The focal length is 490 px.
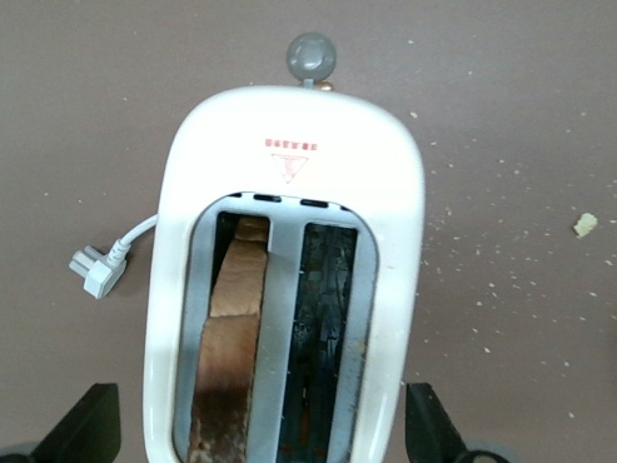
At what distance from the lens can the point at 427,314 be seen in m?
0.397

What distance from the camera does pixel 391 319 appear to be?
232 millimetres

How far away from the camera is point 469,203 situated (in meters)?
0.381

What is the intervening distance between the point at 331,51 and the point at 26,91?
0.279 meters

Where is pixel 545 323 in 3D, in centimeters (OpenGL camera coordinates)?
(18.9, -7.3, -39.5)

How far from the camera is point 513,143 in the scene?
0.373 metres

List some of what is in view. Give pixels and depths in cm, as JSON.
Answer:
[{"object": "toaster", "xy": [287, 168], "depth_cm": 22.0}, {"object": "slice", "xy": [232, 369], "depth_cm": 16.5}]

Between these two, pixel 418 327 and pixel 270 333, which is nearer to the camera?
pixel 270 333

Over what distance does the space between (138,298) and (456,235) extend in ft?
0.863

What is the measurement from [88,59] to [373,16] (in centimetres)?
22.5

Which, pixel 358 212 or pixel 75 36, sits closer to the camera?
pixel 358 212

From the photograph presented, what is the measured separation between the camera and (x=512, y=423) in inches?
16.10

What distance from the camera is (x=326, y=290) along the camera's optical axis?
0.788 ft

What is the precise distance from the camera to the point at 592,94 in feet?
1.199

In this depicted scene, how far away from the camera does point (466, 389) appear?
1.331 ft

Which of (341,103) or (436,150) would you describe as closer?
(341,103)

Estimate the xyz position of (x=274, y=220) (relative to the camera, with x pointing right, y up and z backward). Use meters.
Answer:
(-0.016, 0.005, -0.229)
